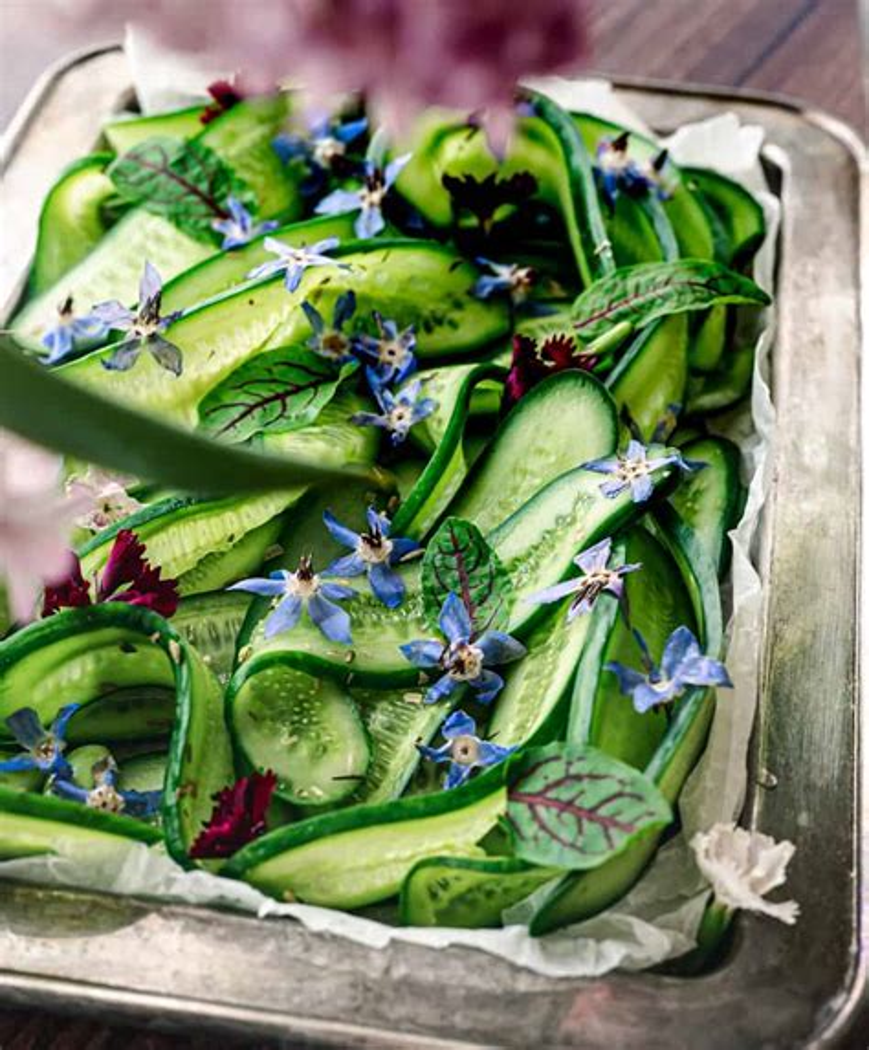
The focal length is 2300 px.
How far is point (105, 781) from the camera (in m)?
0.522
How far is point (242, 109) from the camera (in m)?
0.673
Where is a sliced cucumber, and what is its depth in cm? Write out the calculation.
Pixel: (283, 321)
Edges: (66, 376), (473, 277)
Size in the image = sqrt((473 - 66)^2 + (376 - 277)^2) = 419 px
True size ≈ 10.9 cm
Depth = focal length * true size / size in the image = 2300 * 10.9 / 419 = 59.8 cm
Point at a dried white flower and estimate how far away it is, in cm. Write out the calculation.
Pixel: (745, 869)
Edges: (701, 832), (798, 913)
Size in the image = sqrt((798 - 701)^2 + (913 - 832)^2) = 126 px
True size ≈ 2.7 cm
Depth = focal length * true size / size in the image = 2300 * 2.7 / 126 = 49.3 cm
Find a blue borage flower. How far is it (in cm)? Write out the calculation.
Pixel: (670, 671)
Edges: (618, 684), (717, 660)
Size in the image = sqrt((717 - 618)^2 + (684 - 660)^2) = 102 px
True size ≈ 2.3 cm
Depth = focal length * true size / size in the image = 2300 * 2.3 / 102 = 51.9 cm
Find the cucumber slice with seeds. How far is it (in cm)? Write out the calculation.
Pixel: (297, 732)
Edges: (241, 675), (354, 790)
Size in the image = sqrt((354 - 241)^2 + (790 - 675)^2) = 161 px
True size ≈ 3.7 cm
Depth = focal length * true size / size in the image = 2300 * 3.7 / 161 = 52.9 cm
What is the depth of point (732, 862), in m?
0.497
